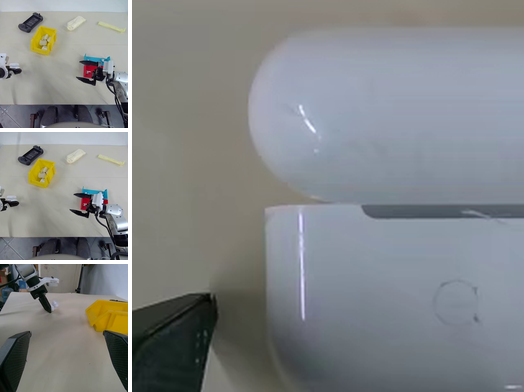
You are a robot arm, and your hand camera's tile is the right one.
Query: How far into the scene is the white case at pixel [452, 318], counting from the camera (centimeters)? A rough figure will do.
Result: 8 centimeters
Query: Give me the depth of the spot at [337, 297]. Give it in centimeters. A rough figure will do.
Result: 9 centimeters
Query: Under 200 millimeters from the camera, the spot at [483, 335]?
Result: yes
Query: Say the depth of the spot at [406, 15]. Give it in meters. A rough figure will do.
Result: 0.10 meters
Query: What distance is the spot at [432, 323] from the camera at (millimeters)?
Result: 84 millimeters
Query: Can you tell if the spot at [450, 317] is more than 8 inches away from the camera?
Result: no
